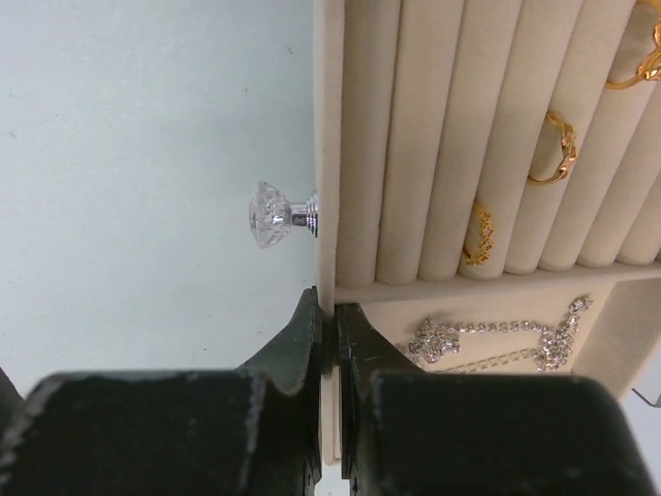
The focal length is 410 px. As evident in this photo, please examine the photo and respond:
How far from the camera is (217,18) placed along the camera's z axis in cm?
15.6

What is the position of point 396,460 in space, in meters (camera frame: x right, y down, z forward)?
(0.005, 0.016, 0.031)

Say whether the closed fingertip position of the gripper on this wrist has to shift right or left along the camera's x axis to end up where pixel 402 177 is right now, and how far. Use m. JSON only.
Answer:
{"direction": "right", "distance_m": 0.024}

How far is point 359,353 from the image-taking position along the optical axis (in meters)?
0.086

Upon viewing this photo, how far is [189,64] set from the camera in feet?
0.534

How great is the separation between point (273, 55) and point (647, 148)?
0.485ft

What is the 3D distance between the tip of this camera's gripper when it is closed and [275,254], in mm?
75

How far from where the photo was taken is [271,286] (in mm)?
226

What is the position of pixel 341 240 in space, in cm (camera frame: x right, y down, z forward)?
(0.2, -0.4, 14.5)

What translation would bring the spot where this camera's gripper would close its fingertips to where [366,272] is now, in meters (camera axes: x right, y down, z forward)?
(0.013, -0.009, 0.004)

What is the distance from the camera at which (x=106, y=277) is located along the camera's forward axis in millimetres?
199

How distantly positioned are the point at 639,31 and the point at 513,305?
114mm

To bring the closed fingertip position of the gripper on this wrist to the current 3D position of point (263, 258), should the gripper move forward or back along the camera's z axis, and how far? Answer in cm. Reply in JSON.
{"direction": "forward", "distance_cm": 6.6}

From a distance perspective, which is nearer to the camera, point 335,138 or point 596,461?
point 596,461

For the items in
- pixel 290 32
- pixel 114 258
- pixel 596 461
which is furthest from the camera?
pixel 114 258

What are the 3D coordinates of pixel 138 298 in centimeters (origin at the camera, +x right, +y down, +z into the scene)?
(-10.2, 2.5, 21.0)

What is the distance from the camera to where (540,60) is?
123mm

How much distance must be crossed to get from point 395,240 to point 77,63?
0.456ft

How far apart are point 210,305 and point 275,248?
0.050 metres

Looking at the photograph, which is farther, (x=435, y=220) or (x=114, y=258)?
(x=114, y=258)

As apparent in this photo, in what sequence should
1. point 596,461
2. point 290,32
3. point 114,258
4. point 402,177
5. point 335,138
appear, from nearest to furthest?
point 596,461 → point 335,138 → point 402,177 → point 290,32 → point 114,258

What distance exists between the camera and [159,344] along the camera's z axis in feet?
0.746

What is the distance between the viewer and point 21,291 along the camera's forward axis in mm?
192

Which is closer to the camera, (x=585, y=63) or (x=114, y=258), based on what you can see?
(x=585, y=63)

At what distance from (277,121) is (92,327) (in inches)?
5.69

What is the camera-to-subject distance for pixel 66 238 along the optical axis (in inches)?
7.27

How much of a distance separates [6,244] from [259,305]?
4.78 inches
